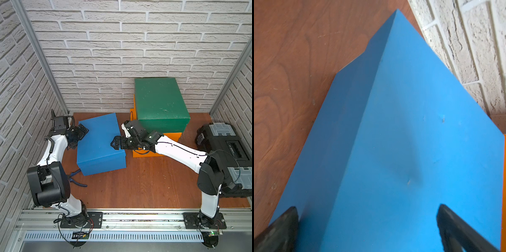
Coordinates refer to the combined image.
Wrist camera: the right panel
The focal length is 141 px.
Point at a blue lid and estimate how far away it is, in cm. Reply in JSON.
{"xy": [410, 142], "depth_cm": 11.2}
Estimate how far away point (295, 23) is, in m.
0.185
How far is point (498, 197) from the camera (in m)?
0.188
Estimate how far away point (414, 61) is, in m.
0.121
